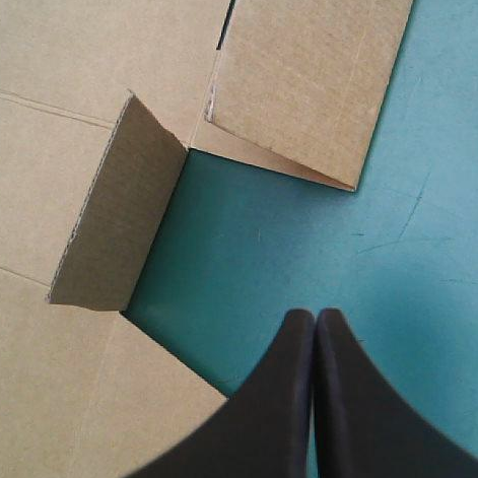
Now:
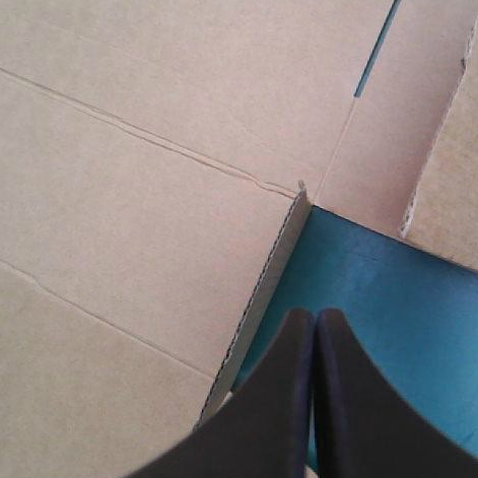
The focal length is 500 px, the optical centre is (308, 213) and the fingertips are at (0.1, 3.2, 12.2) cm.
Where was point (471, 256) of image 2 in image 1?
[293, 150]
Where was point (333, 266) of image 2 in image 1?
[212, 199]
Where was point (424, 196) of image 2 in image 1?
[224, 85]
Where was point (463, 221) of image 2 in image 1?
[275, 116]
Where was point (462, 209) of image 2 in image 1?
[271, 104]
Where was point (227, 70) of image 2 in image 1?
[108, 41]
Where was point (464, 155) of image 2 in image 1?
[261, 55]
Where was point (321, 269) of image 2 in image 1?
[203, 204]
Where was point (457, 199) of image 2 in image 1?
[263, 94]
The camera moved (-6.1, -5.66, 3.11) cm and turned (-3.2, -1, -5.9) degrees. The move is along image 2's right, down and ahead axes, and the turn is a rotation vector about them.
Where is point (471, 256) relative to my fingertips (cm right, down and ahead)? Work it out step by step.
In image 1: (293, 150)
Lens distortion: small
Without the rotation = (293, 150) rotated by (3.2, 1, 5.9) degrees = (310, 121)
Disparity in x = 310 - 471 = -161 px
Pixels from centre = 310 - 308 = 2 px
Depth = (focal length * move right - pixels from centre * move ahead) / disparity = (500 * (-6.1) - 2 * 3.11) / (-161) = (-3050 - 6.22) / (-161) = -3056.22 / (-161) = 19.0 cm
Right of the camera = (x - centre x) * depth / focal length = (471 - 308) * 19.0 / 500 = 6.2 cm
Down from the camera = (y - centre y) * depth / focal length = (256 - 213) * 19.0 / 500 = 1.6 cm
From the fingertips = (right, down, depth) - fingertips = (6.2, 1.6, 19.0) - (0.1, 3.2, 12.2) = (6.1, -1.6, 6.8) cm
Would closing now pinch that exact spot? no
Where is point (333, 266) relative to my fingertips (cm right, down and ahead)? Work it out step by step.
In image 1: (212, 199)
Lens distortion: small
Without the rotation = (212, 199) rotated by (3.2, 1, 5.9) degrees = (224, 162)
Disparity in x = 224 - 333 = -109 px
Pixels from centre = 224 - 308 = -84 px
Depth = (focal length * move right - pixels from centre * move ahead) / disparity = (500 * (-6.1) - (-84) * 3.11) / (-109) = (-3050 - (-261.24)) / (-109) = -2788.76 / (-109) = 25.6 cm
Right of the camera = (x - centre x) * depth / focal length = (333 - 308) * 25.6 / 500 = 1.3 cm
Down from the camera = (y - centre y) * depth / focal length = (266 - 213) * 25.6 / 500 = 2.7 cm
From the fingertips = (right, down, depth) - fingertips = (1.3, 2.7, 25.6) - (0.1, 3.2, 12.2) = (1.2, -0.5, 13.4) cm
Would closing now pinch that exact spot? no
